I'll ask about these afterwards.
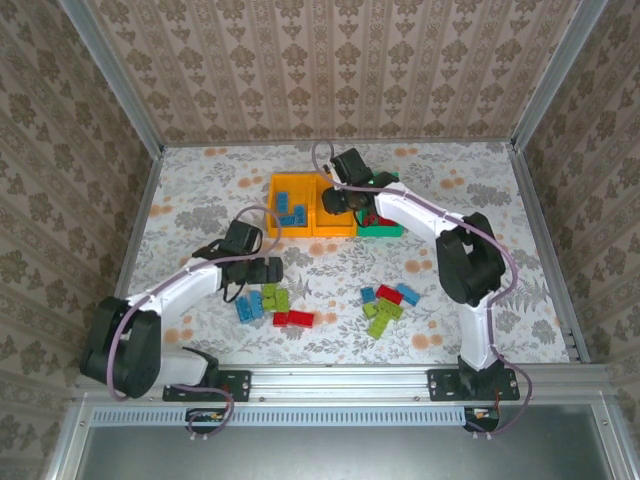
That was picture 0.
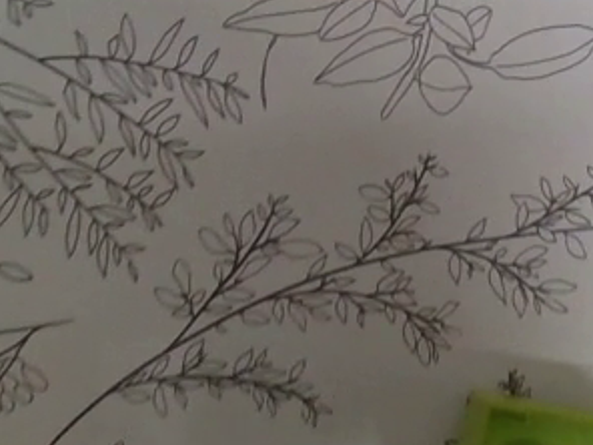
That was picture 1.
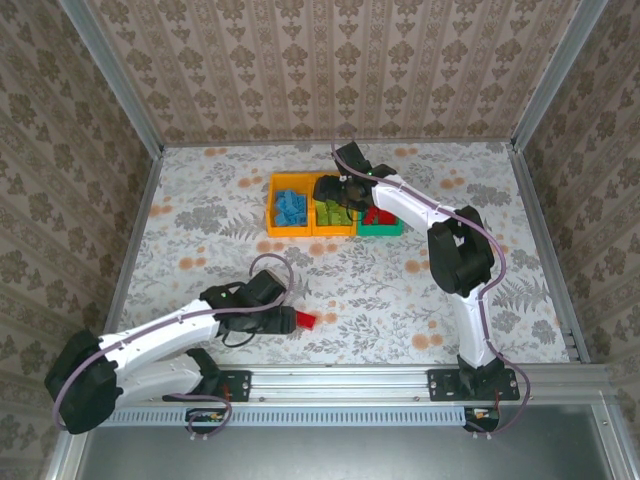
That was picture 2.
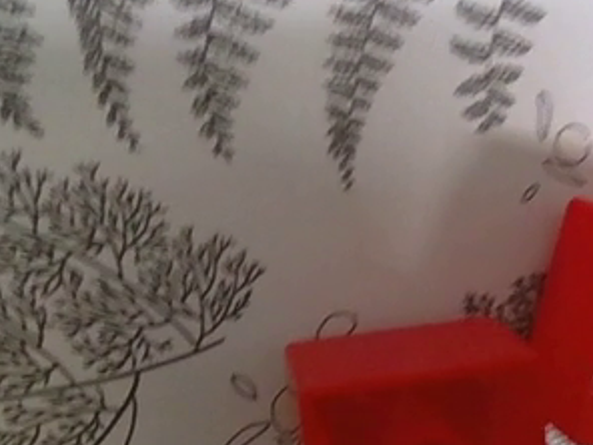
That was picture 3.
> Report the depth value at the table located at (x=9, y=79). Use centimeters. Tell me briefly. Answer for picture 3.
It's about 11 centimeters away.
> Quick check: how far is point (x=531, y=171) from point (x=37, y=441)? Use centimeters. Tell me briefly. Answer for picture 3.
It comes to 8 centimeters.
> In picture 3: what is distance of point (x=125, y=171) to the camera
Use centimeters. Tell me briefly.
Close to 11 centimeters.
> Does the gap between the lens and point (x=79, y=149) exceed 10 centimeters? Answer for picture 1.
Yes
